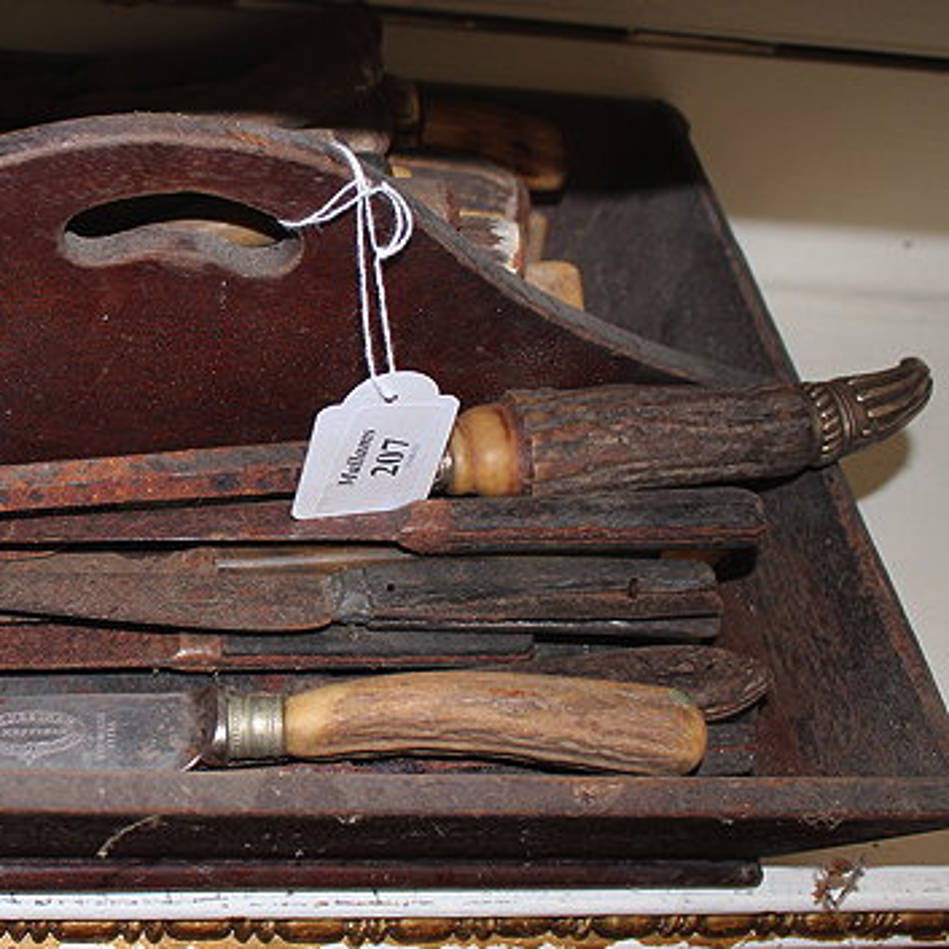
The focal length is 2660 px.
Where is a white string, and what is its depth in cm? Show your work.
Location: (366, 245)
Endpoints: (348, 146), (388, 399)
Span in the image = √((388 − 348)² + (399 − 146)²) = 256 px
Real span ≈ 6.3 cm
Distance = focal length × real span ÷ span in the image = 2660 × 6.3 ÷ 256 = 65.5 cm
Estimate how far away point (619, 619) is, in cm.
72.1
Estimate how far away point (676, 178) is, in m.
0.830
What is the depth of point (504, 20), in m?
0.814
